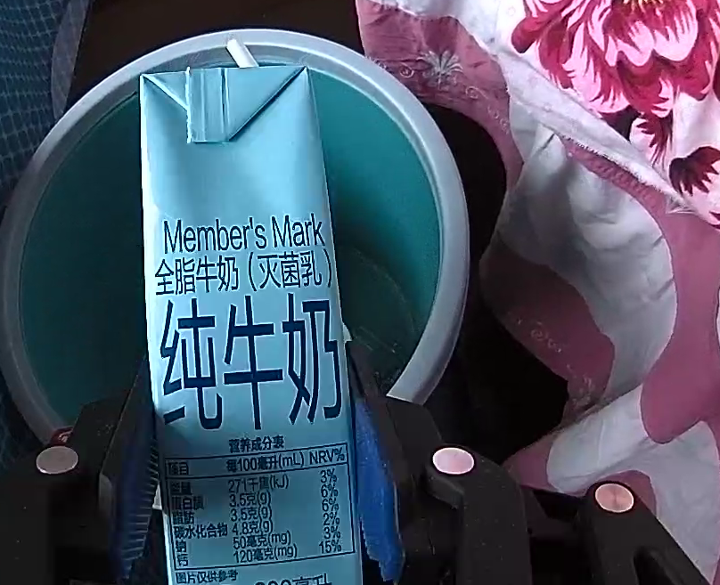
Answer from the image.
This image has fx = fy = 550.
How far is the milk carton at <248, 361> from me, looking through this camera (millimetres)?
99 mm.
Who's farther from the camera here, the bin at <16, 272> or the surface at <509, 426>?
The surface at <509, 426>.
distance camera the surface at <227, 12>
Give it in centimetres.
85.7 cm.
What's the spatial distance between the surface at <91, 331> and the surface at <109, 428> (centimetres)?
24.5 cm.
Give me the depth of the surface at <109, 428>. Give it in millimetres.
85 mm.
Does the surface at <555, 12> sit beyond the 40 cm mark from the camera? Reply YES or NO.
NO.
